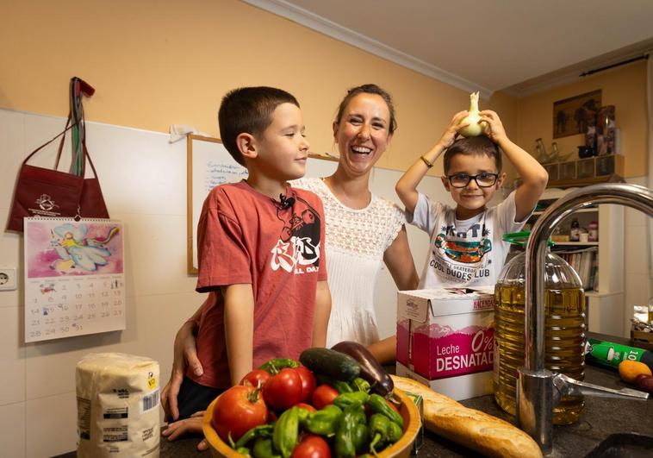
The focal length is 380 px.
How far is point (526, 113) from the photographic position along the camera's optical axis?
3883 millimetres

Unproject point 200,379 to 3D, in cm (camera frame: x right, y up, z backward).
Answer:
(-26, -31, -79)

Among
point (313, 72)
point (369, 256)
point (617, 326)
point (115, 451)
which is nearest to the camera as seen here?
point (115, 451)

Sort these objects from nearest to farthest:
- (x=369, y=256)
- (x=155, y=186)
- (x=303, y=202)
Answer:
(x=303, y=202) → (x=369, y=256) → (x=155, y=186)

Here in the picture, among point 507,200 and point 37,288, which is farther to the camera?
point 37,288

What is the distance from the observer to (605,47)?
282cm

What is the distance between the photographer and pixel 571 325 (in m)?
0.71

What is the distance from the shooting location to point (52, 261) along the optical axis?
1581mm

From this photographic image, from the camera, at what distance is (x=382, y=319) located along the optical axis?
286 centimetres

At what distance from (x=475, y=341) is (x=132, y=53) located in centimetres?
195

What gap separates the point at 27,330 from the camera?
153 cm

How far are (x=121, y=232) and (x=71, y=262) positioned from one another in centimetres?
23

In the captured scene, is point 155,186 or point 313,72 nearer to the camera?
point 155,186

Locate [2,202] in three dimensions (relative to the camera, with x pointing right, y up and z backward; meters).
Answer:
(-1.28, 0.11, -1.51)

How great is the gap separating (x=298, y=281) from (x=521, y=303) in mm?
455

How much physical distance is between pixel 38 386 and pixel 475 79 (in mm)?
3675

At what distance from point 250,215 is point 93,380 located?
0.44 m

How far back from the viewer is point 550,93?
3.67 metres

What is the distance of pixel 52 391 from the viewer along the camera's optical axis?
1.61 meters

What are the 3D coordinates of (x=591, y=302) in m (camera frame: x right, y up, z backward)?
(2.03, -0.56, -2.93)

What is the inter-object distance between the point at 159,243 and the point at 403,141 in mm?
2004

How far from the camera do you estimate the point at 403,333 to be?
79cm

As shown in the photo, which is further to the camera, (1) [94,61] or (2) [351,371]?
(1) [94,61]
